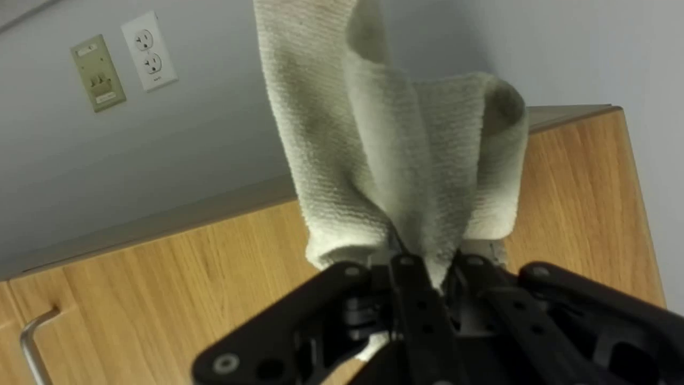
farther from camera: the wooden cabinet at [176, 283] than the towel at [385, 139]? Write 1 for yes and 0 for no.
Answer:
1
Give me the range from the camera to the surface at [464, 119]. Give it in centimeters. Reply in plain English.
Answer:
The distance from the camera to the surface at [464, 119] is 13.9 cm.
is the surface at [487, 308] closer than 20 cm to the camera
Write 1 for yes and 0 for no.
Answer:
1
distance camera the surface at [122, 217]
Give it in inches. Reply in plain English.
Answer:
Relative to the camera, the surface at [122, 217] sits at a depth of 27.2 in.
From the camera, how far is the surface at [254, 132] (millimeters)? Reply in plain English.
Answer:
The range from the camera to the surface at [254, 132] is 600 mm.
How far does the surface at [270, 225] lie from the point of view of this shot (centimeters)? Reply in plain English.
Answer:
Measured from the camera, the surface at [270, 225] is 26.9 cm away.
